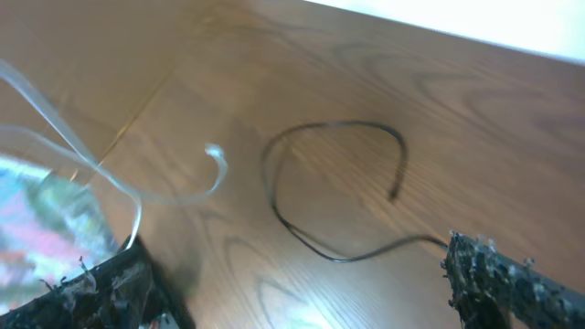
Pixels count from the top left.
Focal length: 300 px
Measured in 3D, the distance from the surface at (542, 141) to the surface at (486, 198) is 110 mm.
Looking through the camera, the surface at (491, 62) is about 481 mm away.
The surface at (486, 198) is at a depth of 416 mm.
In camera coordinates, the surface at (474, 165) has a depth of 439 mm.
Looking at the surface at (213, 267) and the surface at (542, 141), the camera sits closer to the surface at (542, 141).
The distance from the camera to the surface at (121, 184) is 866 mm.
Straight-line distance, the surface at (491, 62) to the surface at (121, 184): 938 mm.
